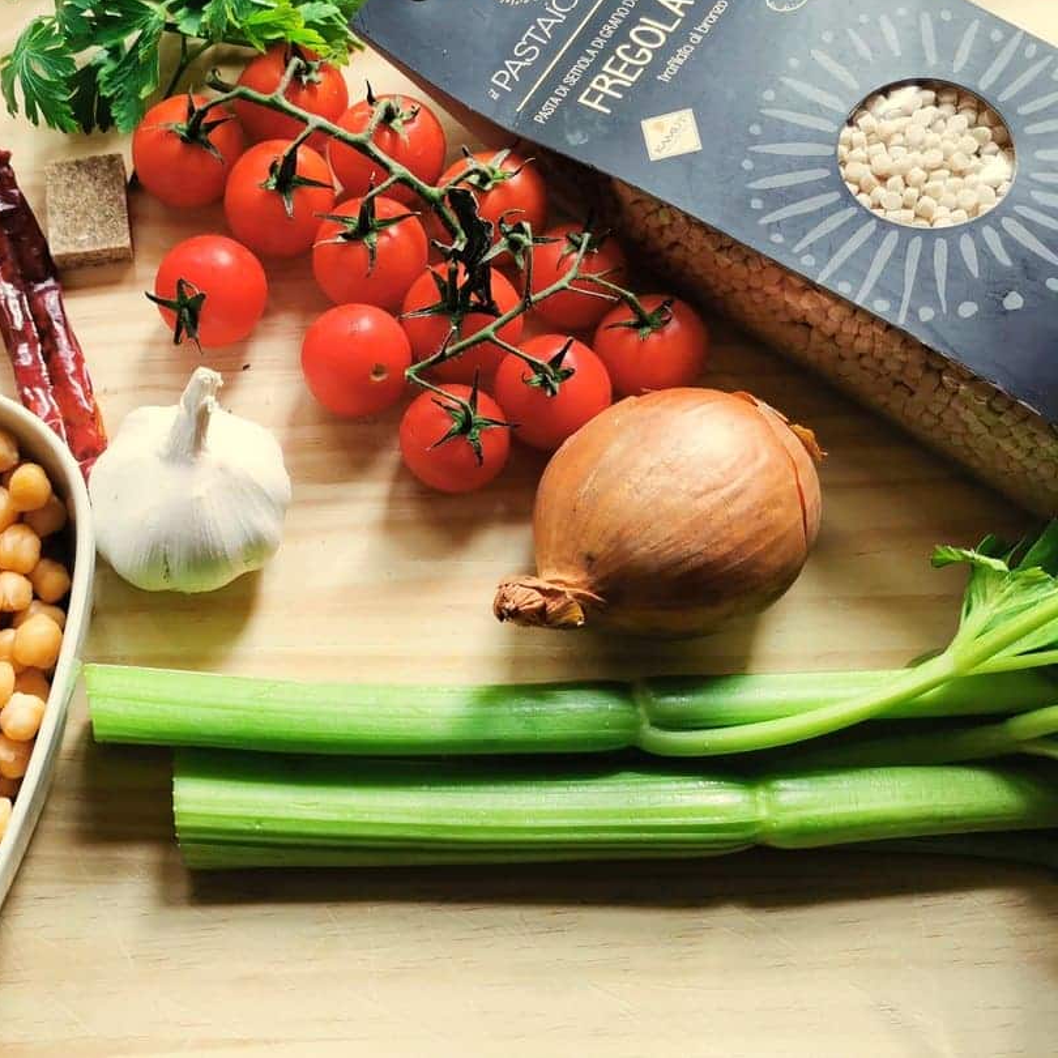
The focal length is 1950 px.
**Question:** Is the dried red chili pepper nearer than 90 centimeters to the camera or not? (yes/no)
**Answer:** yes

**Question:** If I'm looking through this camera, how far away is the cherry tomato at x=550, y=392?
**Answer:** approx. 47.7 centimeters

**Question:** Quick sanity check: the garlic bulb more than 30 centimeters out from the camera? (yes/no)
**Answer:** yes

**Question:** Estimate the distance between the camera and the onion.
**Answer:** approx. 45.3 centimeters

